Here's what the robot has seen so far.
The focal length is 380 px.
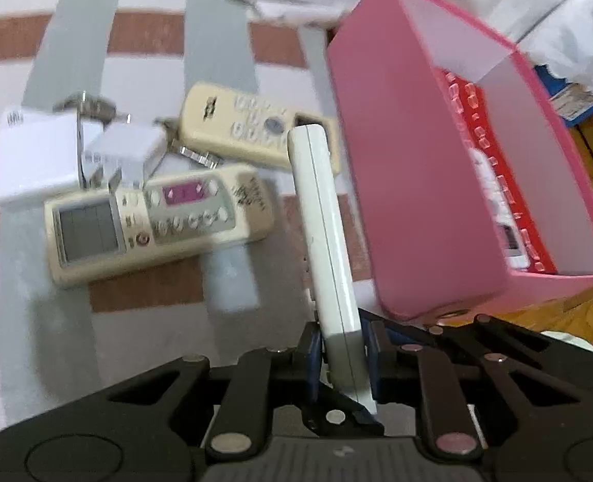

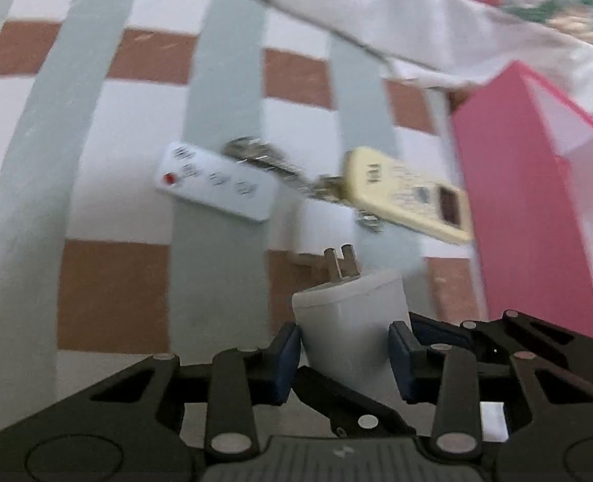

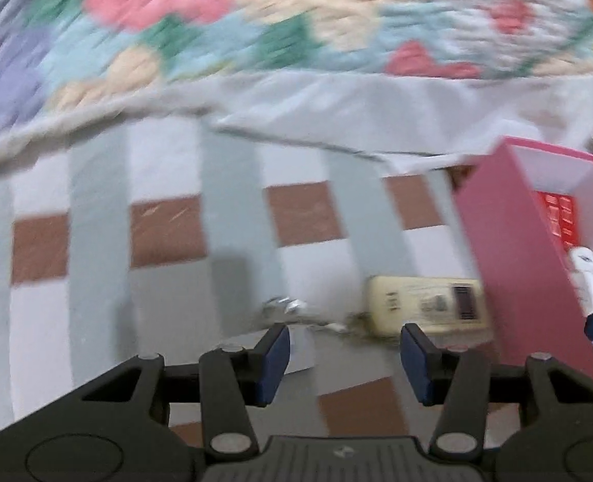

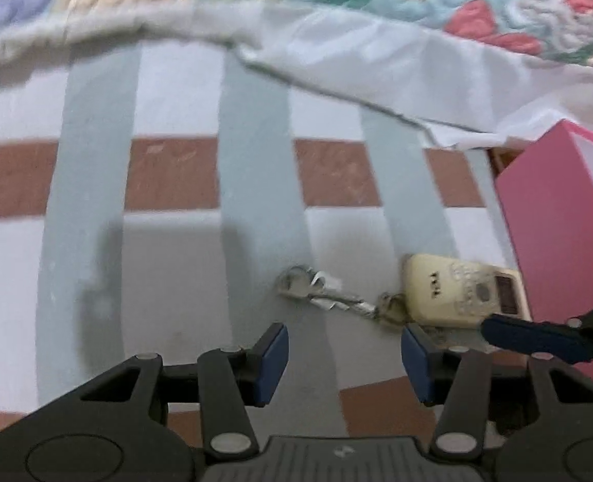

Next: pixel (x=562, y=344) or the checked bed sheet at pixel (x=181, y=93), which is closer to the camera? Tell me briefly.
Pixel (x=562, y=344).
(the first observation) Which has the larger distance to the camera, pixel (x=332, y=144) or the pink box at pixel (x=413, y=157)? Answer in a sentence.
Pixel (x=332, y=144) lies farther out.
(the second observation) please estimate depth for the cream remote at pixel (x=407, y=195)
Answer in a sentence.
Its depth is about 30.2 cm.
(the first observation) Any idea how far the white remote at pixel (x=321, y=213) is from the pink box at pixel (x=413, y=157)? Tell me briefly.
Straight line: 12.6 cm.
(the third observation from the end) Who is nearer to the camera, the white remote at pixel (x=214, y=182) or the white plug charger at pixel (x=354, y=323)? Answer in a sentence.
That's the white plug charger.
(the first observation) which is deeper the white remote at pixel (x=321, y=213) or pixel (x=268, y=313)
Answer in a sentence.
Pixel (x=268, y=313) is deeper.
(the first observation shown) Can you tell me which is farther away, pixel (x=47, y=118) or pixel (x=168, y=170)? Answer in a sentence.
I'd go with pixel (x=168, y=170).
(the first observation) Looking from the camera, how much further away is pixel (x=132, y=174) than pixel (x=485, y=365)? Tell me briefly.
Estimated 12.3 cm.
